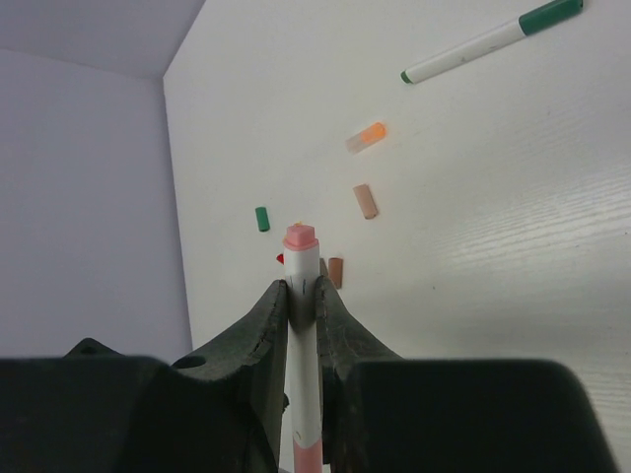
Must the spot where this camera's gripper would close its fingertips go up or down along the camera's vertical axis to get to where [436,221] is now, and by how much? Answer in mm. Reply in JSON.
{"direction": "up", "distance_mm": 33}

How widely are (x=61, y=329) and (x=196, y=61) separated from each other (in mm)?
493

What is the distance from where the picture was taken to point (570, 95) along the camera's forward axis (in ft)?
0.719

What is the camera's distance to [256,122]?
19.74 inches

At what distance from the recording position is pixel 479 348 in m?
0.267

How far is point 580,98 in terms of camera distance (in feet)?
0.706

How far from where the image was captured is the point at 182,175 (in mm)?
724

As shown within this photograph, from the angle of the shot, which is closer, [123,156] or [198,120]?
[198,120]

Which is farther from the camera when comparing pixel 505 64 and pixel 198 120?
pixel 198 120

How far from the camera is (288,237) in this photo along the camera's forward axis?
0.137 meters

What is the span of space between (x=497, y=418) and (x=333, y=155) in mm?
366

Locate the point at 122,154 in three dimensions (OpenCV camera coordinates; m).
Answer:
(-0.370, -0.162, 0.736)

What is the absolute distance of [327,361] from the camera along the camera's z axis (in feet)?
0.246

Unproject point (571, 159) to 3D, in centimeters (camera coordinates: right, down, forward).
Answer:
(14.5, -4.6, 22.0)

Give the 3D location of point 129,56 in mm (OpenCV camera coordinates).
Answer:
(-352, -343, 723)

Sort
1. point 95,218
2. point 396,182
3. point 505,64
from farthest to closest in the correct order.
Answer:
point 95,218 → point 396,182 → point 505,64

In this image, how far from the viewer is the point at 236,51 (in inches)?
21.41

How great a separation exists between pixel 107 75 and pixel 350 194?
64.8cm

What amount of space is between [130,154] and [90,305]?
293 mm

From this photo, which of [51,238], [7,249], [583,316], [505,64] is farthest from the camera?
[51,238]

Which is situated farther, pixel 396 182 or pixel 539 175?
pixel 396 182

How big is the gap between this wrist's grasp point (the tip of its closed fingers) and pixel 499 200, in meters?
0.169

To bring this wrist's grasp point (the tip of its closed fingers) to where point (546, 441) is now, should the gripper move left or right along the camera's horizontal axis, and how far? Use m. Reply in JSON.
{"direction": "right", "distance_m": 0.023}

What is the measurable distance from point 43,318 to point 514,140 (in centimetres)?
68.6

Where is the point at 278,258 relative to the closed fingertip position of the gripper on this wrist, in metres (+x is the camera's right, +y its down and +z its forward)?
(-0.041, 0.004, 0.313)

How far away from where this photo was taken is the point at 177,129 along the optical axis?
0.743m

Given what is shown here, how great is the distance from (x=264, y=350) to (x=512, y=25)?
0.847 feet
